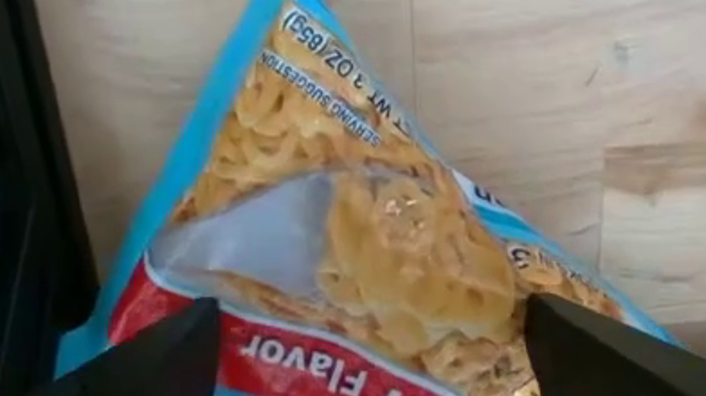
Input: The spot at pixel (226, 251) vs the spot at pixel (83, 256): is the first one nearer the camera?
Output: Yes.
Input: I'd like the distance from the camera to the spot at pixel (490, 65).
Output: Somewhere near 13.4 centimetres.
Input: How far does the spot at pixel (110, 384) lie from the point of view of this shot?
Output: That's 6.8 centimetres.
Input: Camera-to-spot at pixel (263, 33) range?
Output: The depth is 11.1 centimetres.
